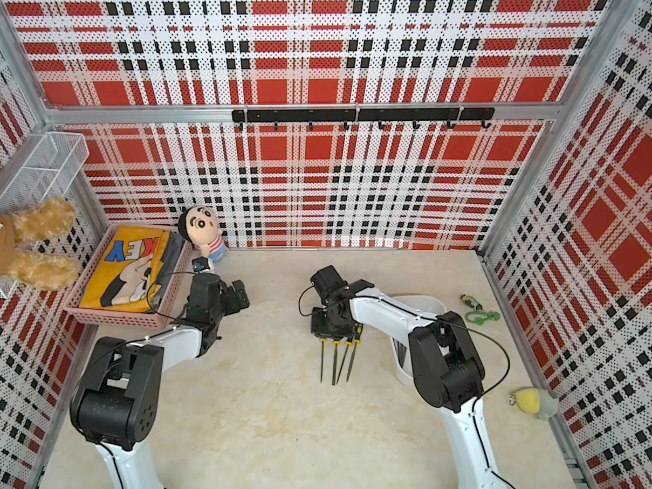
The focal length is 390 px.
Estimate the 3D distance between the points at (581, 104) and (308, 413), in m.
0.931
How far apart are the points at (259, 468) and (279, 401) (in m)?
0.155
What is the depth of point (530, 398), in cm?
87.7
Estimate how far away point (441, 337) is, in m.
0.643
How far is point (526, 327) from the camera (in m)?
1.094
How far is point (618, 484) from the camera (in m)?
0.795
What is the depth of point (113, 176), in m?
1.084
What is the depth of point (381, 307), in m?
0.704
